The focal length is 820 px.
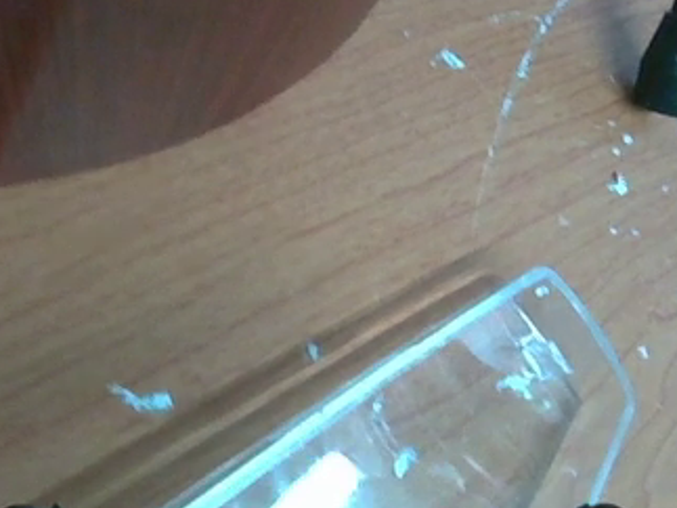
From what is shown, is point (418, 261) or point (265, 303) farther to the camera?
point (418, 261)

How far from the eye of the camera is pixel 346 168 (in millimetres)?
168

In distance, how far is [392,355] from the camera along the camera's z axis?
0.162 m

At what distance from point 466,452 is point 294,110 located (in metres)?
0.077

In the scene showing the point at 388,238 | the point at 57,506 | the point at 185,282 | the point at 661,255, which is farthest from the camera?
the point at 661,255

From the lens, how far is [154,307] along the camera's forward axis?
0.139 metres

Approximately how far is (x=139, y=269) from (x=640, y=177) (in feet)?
0.454

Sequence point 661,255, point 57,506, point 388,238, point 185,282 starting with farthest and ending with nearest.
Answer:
point 661,255 → point 388,238 → point 185,282 → point 57,506

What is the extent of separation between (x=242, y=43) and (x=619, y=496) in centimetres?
13.0

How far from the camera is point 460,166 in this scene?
0.605ft

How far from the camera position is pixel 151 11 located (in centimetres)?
10.1

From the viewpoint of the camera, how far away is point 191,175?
0.490 ft

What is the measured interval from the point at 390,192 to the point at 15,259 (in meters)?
0.077

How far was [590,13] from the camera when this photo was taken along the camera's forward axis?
0.733 ft

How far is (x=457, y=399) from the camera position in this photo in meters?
0.167

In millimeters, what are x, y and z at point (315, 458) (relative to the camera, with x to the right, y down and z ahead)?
(-4, 37, 147)

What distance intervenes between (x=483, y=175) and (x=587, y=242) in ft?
0.110

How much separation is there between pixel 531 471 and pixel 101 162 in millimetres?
107

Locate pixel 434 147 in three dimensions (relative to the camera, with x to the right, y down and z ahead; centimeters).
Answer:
(2.1, -2.3, 18.2)

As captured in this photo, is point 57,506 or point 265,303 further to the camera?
point 265,303

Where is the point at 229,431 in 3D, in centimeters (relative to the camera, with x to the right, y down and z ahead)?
(-1.9, 3.1, 14.1)

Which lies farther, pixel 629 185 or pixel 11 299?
pixel 629 185

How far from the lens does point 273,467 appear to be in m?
0.143
